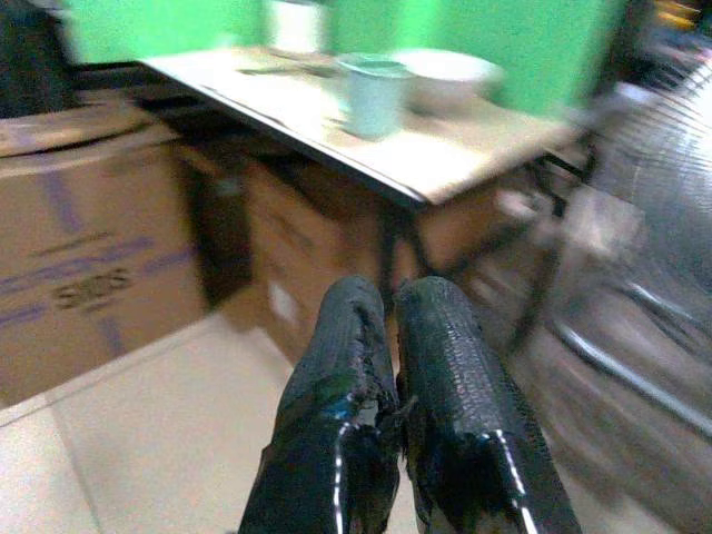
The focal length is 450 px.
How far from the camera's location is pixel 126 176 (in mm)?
879

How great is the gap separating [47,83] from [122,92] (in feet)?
0.457

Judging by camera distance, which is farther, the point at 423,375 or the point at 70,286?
the point at 70,286

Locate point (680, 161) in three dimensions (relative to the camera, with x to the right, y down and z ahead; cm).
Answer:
(41.7, -12.9, 57.8)

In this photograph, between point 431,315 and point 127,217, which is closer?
point 431,315

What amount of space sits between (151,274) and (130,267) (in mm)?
50

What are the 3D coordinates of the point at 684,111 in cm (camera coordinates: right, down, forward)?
(42.3, -19.3, 57.9)

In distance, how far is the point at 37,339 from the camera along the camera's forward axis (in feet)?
2.934

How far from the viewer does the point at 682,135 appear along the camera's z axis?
22.57 inches

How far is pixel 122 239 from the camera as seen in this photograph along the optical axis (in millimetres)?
922

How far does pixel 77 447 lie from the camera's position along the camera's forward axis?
859 millimetres

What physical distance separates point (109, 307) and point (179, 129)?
1.350 feet

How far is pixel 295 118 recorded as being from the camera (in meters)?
0.576

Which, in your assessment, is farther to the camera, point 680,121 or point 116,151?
point 116,151

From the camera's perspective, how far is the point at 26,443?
34.08 inches

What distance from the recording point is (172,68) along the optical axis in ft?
2.601

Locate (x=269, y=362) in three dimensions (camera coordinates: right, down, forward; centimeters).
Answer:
(-19.8, 22.9, 103.1)

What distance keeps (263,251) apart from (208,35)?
1.439ft

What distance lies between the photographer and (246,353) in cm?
105.4

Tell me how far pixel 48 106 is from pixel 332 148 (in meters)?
0.753

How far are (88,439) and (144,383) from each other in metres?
0.146

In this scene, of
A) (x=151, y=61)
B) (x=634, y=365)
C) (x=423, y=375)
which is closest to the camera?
(x=423, y=375)

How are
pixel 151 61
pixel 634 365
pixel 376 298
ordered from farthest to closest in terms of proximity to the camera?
pixel 151 61, pixel 634 365, pixel 376 298
